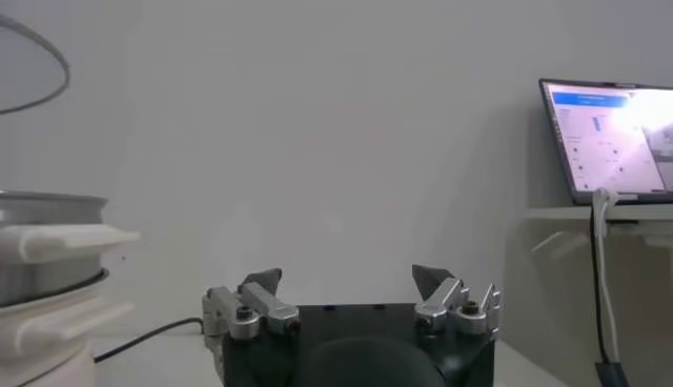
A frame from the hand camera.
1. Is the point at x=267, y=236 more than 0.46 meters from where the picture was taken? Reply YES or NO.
YES.
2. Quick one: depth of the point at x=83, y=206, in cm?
28.0 centimeters.
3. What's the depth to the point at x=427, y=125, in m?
0.616 meters.
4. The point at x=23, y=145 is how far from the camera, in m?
0.539 meters.
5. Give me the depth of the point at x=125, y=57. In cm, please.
55.8 centimeters.
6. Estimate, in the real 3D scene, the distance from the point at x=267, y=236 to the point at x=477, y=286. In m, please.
0.383 meters.
